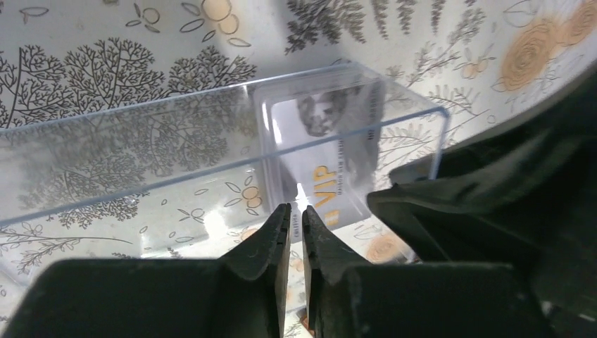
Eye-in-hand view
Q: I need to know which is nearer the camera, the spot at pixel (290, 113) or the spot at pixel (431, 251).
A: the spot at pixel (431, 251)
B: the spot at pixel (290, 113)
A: A
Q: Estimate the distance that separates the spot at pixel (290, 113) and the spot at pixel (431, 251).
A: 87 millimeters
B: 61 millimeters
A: A
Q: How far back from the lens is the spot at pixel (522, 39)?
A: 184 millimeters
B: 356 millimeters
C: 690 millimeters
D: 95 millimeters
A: A
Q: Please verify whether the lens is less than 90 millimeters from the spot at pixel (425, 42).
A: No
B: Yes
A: A
